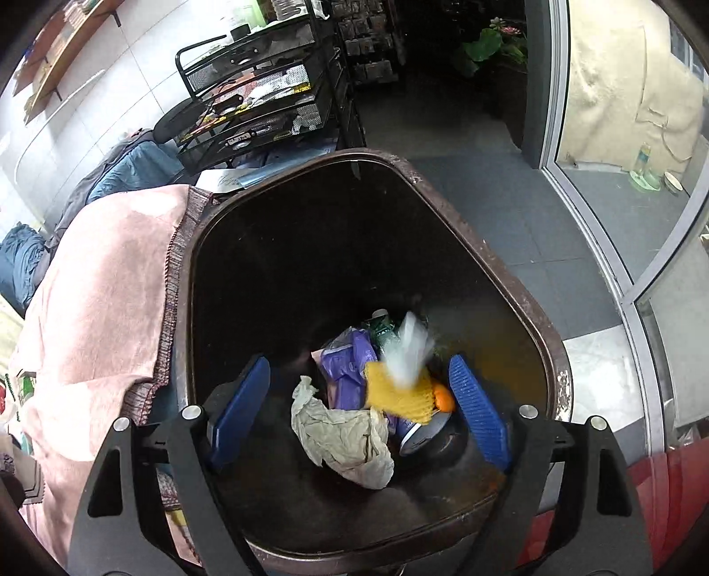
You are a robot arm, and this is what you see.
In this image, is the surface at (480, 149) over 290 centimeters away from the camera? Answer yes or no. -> no
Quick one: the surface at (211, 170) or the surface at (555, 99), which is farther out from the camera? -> surface at (555, 99)
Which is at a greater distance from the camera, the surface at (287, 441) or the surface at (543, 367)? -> surface at (287, 441)
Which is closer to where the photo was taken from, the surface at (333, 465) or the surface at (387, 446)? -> surface at (333, 465)
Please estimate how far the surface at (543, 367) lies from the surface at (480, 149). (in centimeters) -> 159.3
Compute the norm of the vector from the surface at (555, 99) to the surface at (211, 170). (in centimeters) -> 133.8
